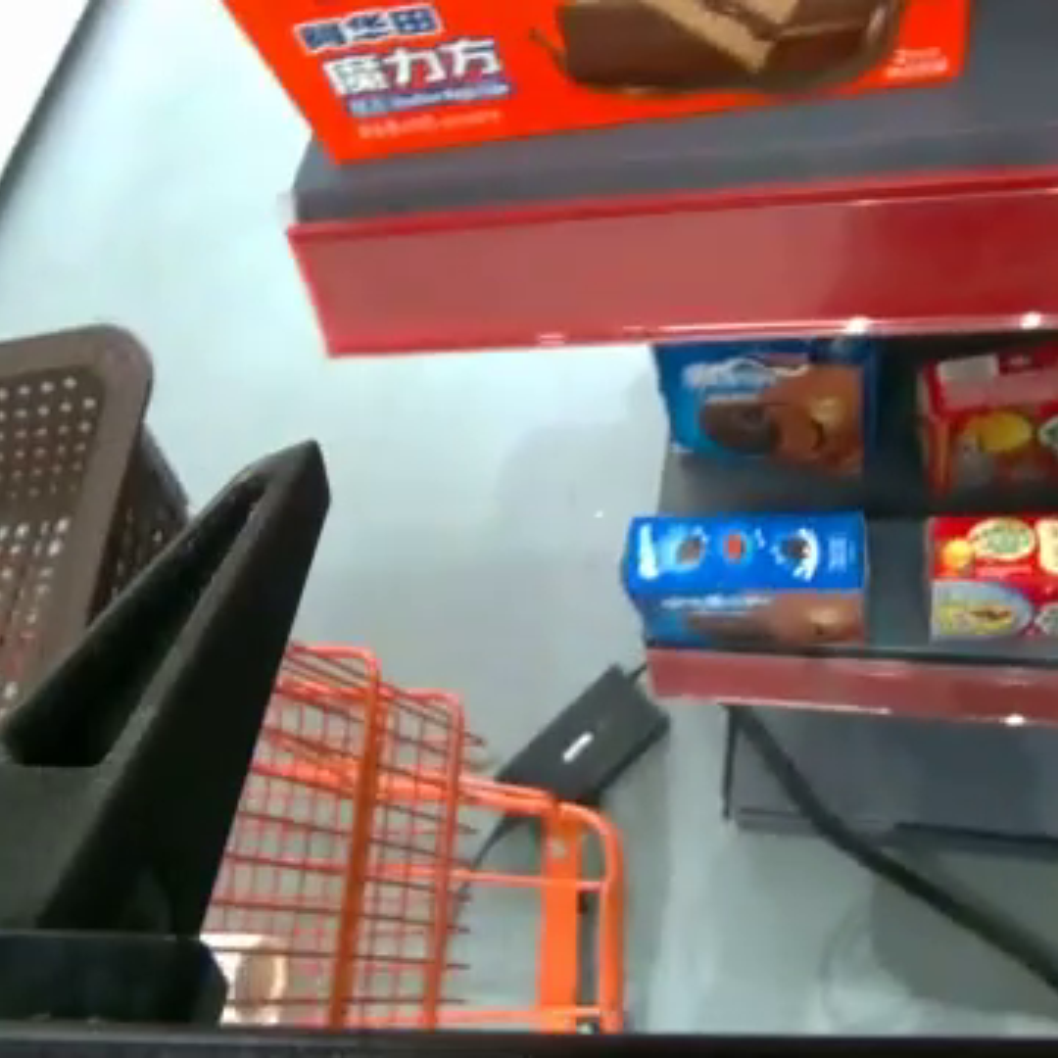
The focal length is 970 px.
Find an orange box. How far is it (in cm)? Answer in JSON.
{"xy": [424, 74], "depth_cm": 24.6}
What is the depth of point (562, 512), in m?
1.191
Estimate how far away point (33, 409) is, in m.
0.367
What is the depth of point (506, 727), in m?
1.101
